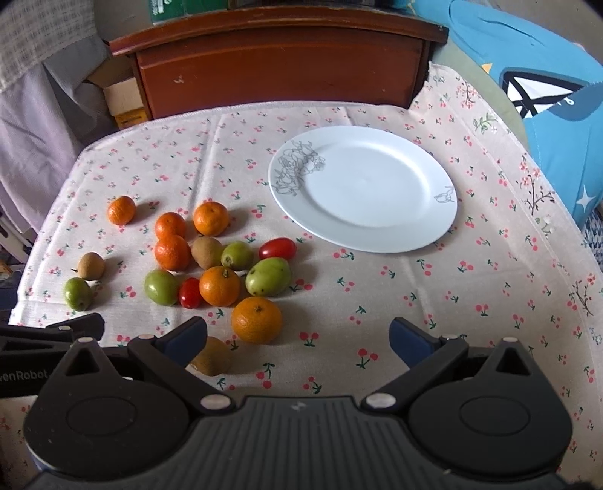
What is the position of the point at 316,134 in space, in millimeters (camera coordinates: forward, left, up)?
(328, -23, 149)

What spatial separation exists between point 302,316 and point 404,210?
15.2 cm

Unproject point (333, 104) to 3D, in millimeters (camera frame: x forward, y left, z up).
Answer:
(390, -56, 232)

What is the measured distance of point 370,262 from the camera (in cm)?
23.5

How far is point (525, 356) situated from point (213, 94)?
1.494 feet

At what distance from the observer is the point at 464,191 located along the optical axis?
0.971ft

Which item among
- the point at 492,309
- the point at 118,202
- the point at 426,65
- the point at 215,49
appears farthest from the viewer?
the point at 426,65

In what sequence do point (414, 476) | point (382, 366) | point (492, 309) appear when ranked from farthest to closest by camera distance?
point (492, 309) > point (382, 366) > point (414, 476)

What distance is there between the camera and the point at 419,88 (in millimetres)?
371

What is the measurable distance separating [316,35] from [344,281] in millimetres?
332

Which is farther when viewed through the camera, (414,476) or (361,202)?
(361,202)

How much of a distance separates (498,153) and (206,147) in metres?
0.36

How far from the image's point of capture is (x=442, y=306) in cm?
20.8

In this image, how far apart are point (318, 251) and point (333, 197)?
2.66 inches

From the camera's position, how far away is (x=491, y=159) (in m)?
0.26

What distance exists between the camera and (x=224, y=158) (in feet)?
1.05

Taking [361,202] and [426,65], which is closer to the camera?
[361,202]

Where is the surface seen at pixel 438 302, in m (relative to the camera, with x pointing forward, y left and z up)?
(0.210, -0.117, -0.040)

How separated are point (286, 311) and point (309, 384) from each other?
0.06m

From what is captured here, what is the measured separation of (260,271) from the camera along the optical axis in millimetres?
203

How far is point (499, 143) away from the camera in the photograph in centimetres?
23.7

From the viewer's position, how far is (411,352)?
0.10 metres

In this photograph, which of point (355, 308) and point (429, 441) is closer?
point (429, 441)
